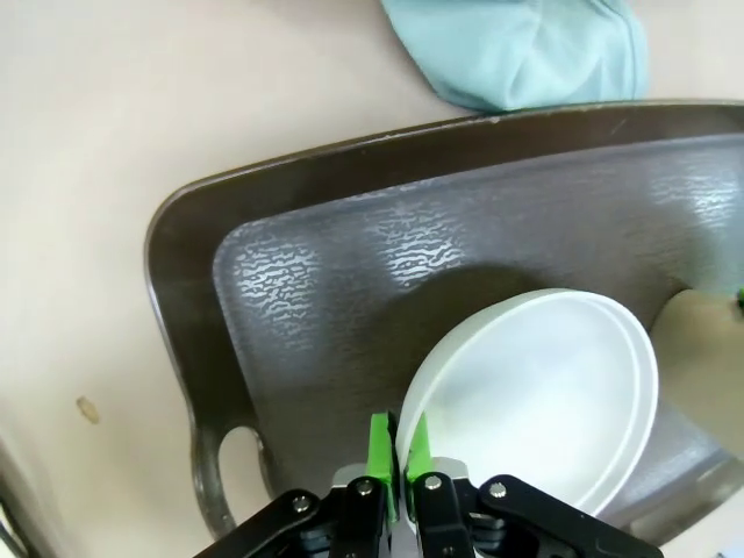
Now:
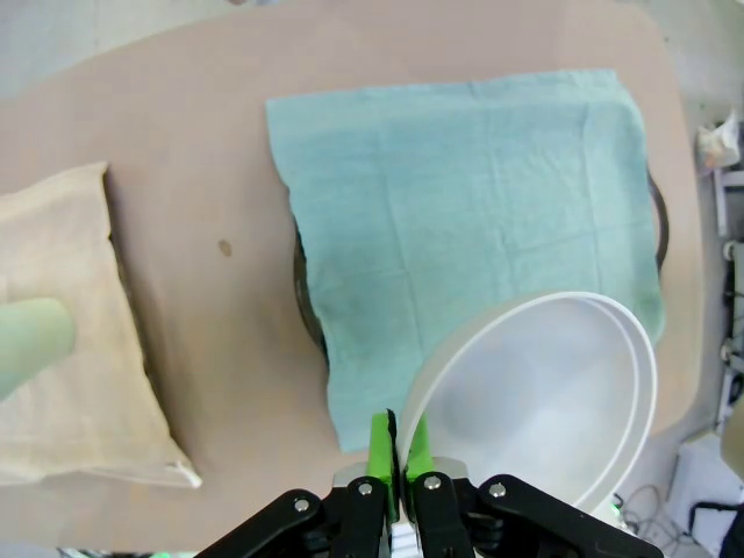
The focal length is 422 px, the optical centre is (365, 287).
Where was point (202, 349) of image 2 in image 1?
out of view
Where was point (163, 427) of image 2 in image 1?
out of view
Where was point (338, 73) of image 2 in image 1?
[346, 25]
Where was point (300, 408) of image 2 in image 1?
out of view
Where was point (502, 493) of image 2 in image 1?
on the gripper
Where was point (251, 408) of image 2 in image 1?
out of view
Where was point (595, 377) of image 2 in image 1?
moved
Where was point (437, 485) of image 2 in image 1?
on the gripper
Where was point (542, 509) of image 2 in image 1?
on the gripper
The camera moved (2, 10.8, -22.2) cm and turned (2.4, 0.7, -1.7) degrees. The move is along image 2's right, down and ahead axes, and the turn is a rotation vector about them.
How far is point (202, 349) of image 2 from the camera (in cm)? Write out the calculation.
Same point in image 1: out of view, so can't triangulate
Depth ~ 39.5 cm
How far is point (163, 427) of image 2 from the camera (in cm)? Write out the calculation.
Same point in image 1: out of view, so can't triangulate
Depth ~ 38.3 cm
